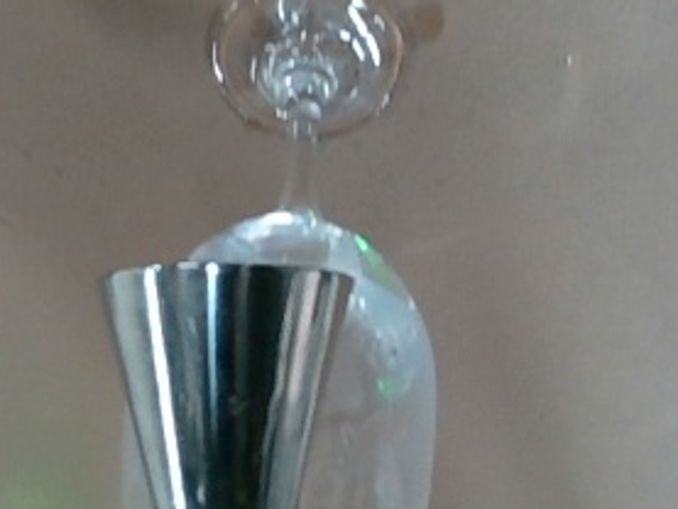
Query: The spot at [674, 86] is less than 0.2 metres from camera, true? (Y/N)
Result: N.
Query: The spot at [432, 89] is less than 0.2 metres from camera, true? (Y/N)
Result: N.
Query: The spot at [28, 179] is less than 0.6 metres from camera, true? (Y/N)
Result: Y.
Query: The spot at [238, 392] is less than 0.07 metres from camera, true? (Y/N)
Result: N.
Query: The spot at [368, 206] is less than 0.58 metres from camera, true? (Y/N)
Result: Y.
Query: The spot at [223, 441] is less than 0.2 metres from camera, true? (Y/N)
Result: Y.
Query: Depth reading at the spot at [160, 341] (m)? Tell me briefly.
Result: Roughly 0.134 metres.
